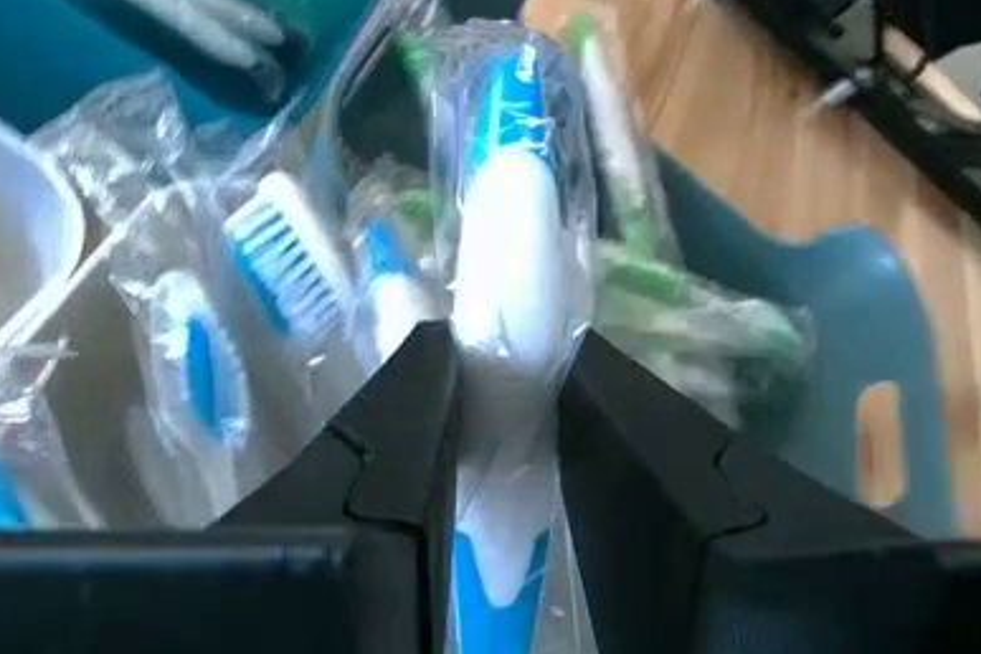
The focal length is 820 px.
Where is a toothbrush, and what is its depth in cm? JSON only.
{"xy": [510, 290], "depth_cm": 9.4}
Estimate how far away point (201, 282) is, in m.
0.138
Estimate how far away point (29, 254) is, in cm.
15.6
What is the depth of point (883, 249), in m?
0.281
